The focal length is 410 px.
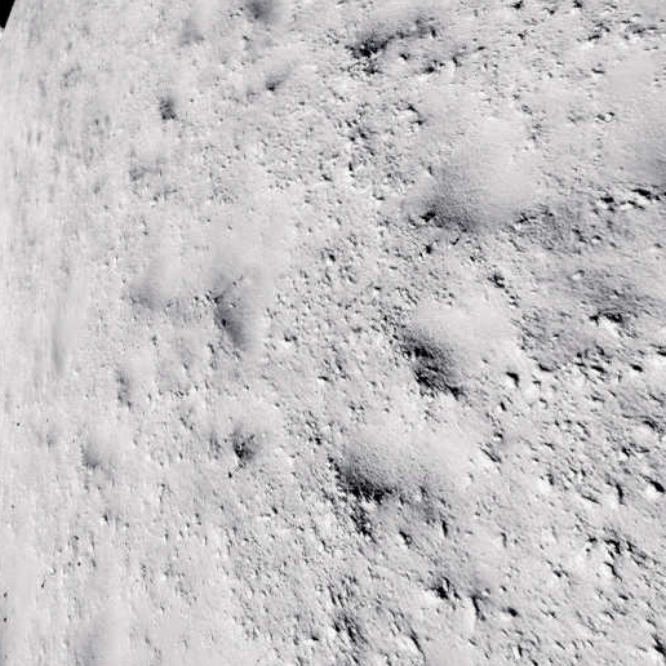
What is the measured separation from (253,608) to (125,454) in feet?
8.25

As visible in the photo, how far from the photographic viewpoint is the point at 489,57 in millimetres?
3320

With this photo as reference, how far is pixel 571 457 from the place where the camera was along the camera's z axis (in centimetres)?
243

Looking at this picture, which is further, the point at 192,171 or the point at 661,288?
the point at 192,171

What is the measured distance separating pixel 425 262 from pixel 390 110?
163 centimetres

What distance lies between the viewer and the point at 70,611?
5105 mm

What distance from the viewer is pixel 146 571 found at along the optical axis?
444 cm

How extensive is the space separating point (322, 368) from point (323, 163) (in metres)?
2.10

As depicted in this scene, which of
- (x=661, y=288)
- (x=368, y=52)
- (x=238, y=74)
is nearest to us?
(x=661, y=288)

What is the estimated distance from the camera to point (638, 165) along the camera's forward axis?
2.53m

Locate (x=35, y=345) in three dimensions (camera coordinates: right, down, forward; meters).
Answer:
(-5.23, 0.21, 7.63)

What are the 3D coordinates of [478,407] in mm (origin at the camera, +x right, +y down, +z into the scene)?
(1010, 513, 2806)

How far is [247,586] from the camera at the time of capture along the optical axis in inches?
143

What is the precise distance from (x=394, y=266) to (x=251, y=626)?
3.25 meters

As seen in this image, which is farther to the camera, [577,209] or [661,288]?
[577,209]

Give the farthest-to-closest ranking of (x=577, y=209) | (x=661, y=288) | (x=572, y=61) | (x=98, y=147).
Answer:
(x=98, y=147)
(x=572, y=61)
(x=577, y=209)
(x=661, y=288)

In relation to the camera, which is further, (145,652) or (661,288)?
(145,652)

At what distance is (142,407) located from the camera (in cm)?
509

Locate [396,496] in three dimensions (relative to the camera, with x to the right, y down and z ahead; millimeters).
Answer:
(477, 1197, 3018)

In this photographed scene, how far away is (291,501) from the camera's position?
3556 millimetres

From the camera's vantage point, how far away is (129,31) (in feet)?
26.3

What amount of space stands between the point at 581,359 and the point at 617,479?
2.32 ft

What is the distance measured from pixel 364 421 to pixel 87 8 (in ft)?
40.5
